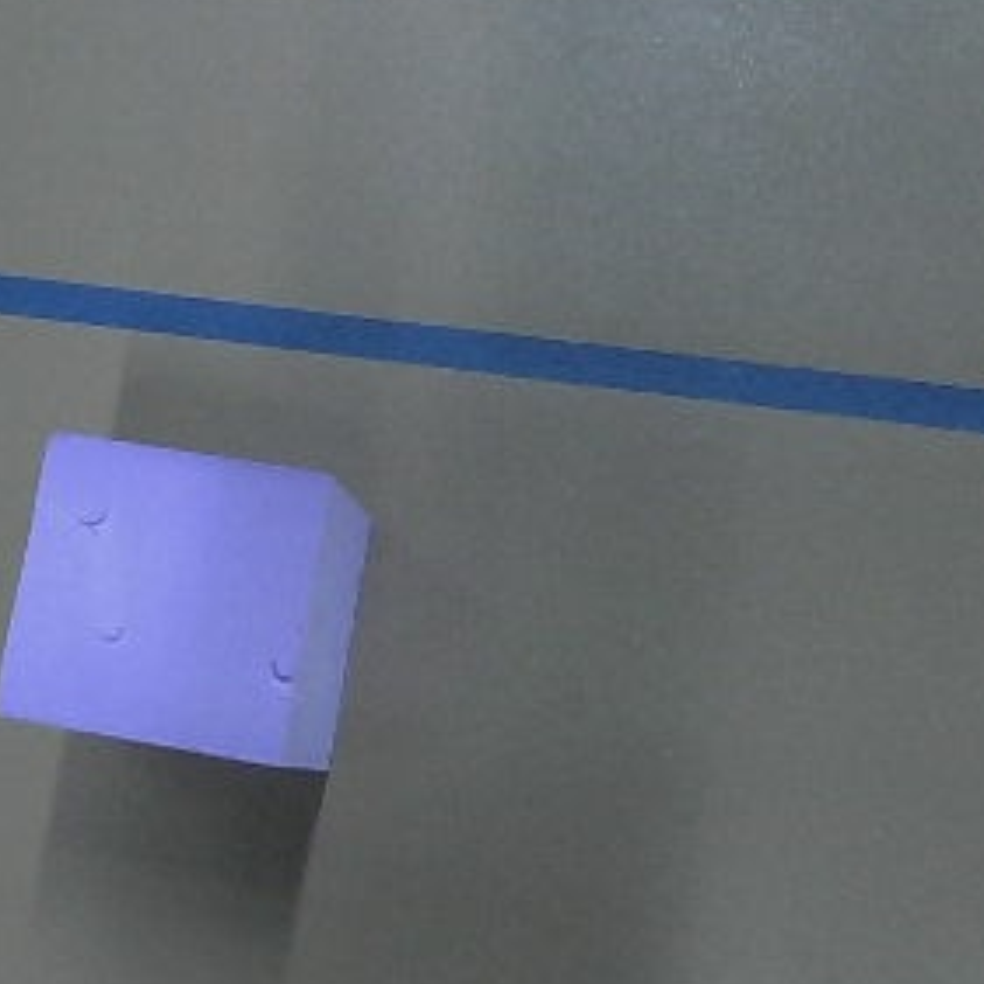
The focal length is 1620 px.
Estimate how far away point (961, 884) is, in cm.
35.5
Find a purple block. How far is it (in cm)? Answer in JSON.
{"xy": [190, 579], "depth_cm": 32.7}
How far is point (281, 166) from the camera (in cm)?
40.0
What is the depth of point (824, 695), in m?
0.36
